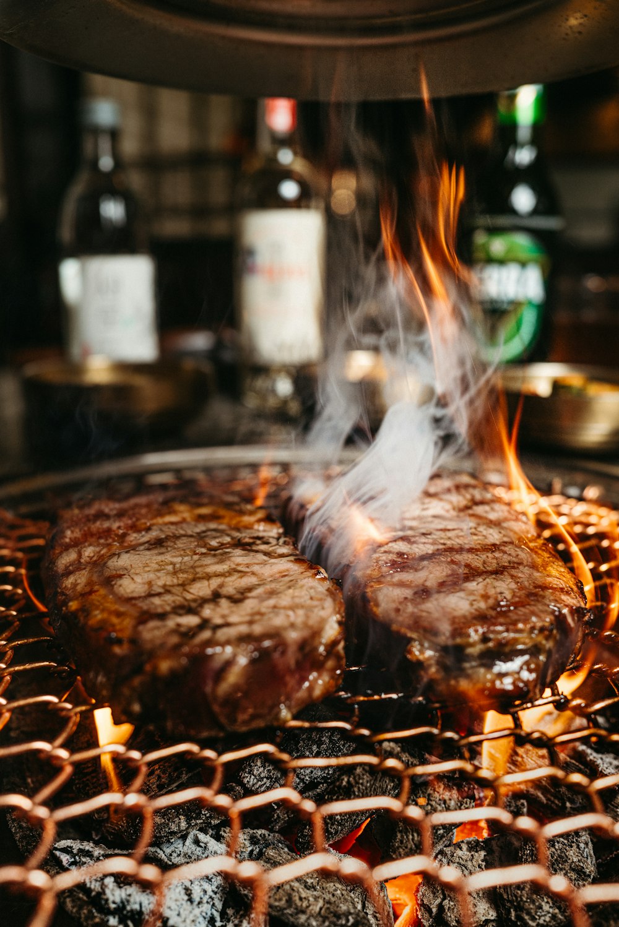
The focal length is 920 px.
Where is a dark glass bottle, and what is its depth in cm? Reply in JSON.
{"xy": [278, 267], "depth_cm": 67.1}
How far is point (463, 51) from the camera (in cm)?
43.7
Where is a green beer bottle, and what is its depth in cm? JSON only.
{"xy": [514, 234], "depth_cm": 68.1}
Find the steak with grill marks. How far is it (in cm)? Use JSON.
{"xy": [191, 611], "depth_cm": 33.7}
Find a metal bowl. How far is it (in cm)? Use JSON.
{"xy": [108, 405], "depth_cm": 54.5}
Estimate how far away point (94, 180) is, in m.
0.851
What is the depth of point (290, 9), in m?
0.419
